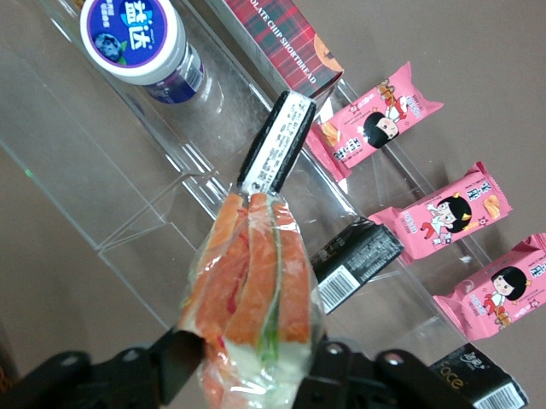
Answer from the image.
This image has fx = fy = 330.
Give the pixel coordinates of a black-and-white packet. [275, 143]
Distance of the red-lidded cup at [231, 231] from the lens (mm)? No red-lidded cup visible.
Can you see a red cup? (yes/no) No.
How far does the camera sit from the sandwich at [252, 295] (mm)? 135 mm.
